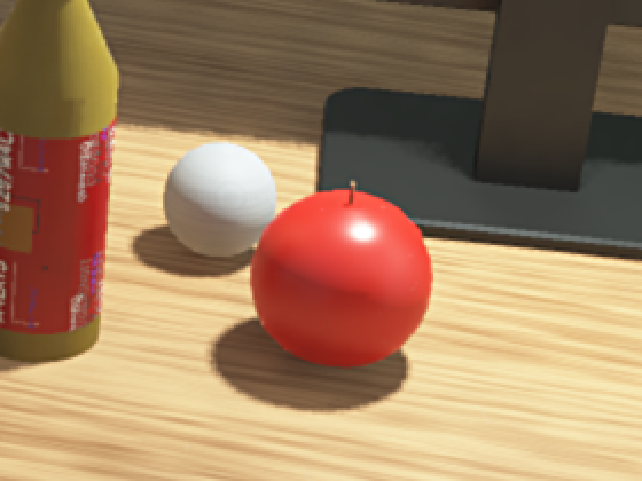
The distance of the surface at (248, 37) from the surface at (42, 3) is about 17 inches.
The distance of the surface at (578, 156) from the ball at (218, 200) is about 9 inches.
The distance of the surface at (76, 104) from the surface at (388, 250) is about 6 inches.
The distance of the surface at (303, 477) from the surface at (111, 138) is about 7 inches.
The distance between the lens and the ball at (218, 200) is 45 inches.
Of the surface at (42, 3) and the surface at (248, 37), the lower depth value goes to the surface at (42, 3).
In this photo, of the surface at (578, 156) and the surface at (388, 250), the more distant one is the surface at (578, 156).
